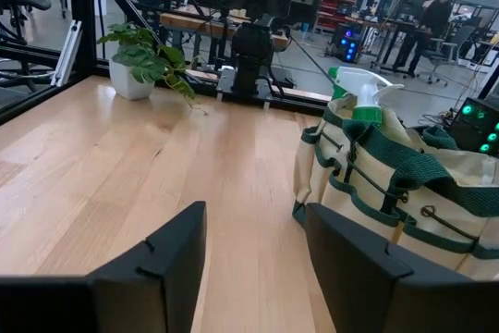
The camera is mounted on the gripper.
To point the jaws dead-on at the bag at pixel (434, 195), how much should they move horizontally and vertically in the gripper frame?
right: 13.0 cm, down: 3.7 cm

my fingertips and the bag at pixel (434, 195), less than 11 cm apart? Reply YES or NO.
NO

